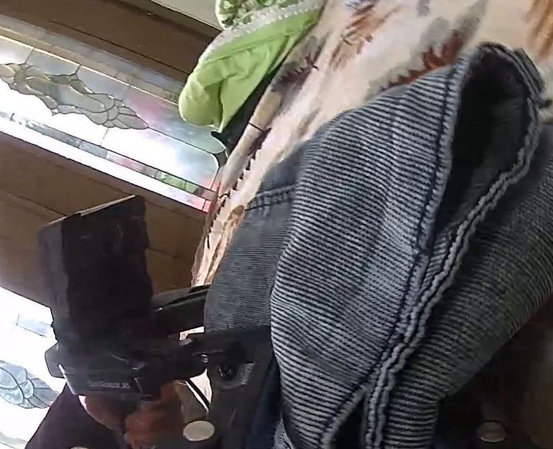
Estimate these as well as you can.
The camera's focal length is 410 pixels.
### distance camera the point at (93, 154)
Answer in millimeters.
1131 millimeters

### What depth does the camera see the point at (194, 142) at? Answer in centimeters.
125.3 centimeters

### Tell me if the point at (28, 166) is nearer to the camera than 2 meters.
yes

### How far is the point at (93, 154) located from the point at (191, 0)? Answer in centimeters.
62.0 centimeters

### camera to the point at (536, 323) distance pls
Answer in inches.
5.2 inches

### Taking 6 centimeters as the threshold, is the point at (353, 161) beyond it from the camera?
yes

